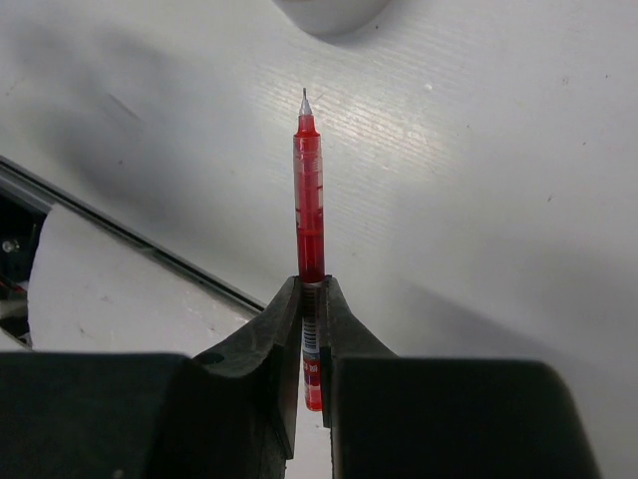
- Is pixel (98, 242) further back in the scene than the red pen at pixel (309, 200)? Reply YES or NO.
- YES
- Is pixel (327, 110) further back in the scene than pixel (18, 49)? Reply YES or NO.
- NO
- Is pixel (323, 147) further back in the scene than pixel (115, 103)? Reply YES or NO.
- NO
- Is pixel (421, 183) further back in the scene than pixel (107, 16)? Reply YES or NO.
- NO
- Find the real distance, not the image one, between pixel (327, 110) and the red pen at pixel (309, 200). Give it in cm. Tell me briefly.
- About 13.7 cm apart.
